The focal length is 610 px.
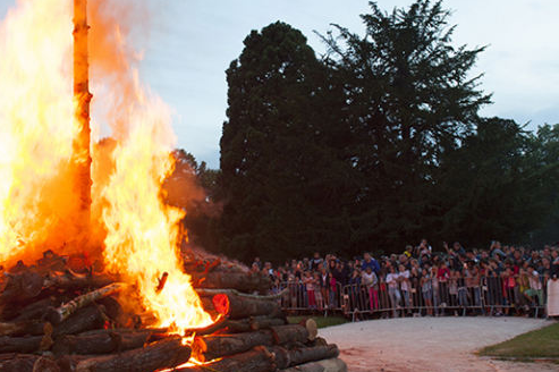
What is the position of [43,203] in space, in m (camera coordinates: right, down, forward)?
(-3.90, 0.29, 9.88)

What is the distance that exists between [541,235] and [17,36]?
60.1 m

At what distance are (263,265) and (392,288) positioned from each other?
30.1 feet

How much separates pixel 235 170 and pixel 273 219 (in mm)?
7425

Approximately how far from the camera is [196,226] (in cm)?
4142

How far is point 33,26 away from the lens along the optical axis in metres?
10.0

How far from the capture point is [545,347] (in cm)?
1169

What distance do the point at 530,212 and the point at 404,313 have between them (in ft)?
40.7

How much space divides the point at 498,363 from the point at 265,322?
4249mm

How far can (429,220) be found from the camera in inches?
1113

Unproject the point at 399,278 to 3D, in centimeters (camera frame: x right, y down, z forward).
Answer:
(374, 288, 1970)

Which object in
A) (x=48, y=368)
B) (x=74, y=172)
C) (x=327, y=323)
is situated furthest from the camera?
(x=327, y=323)

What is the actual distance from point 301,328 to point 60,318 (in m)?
4.54

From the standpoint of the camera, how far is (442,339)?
14069 millimetres

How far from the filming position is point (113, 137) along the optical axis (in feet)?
36.2

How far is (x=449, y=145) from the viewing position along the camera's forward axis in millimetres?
30850

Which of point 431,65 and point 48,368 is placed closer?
point 48,368

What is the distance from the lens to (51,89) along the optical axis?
32.6 feet

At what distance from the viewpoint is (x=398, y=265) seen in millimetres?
20383

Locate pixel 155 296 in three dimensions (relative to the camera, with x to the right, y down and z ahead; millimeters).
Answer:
(-1768, 1571, 8688)

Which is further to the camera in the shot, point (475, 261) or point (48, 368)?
point (475, 261)

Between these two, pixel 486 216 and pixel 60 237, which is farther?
pixel 486 216

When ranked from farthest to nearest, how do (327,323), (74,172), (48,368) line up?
(327,323) → (74,172) → (48,368)
